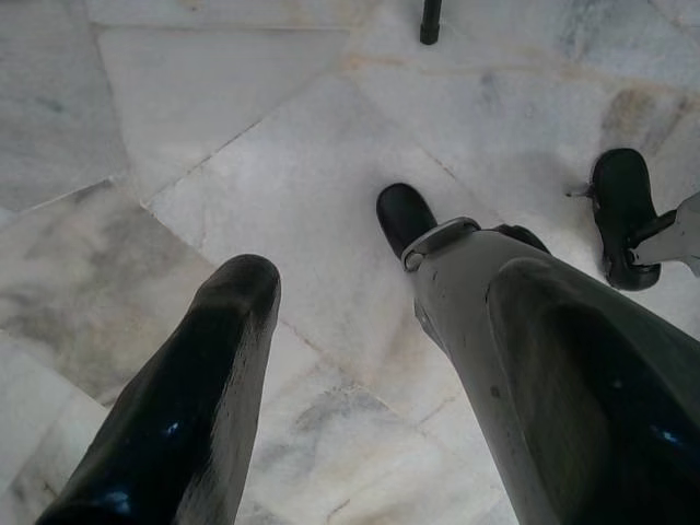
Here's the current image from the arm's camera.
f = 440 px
Which one is closer up, point (196, 308) or the marble floor near (218, 142)?
point (196, 308)
Work out how far the marble floor near (218, 142) is from point (431, 366). In cm, please.
43.5 cm
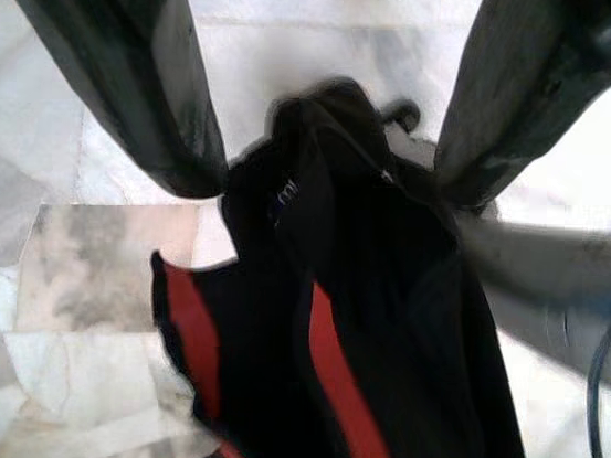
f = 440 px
Which one is closer up, point (41, 454) or point (429, 66)?
point (429, 66)
Work out how far point (55, 257) is from point (41, 454). In cm, please.
58.2 cm
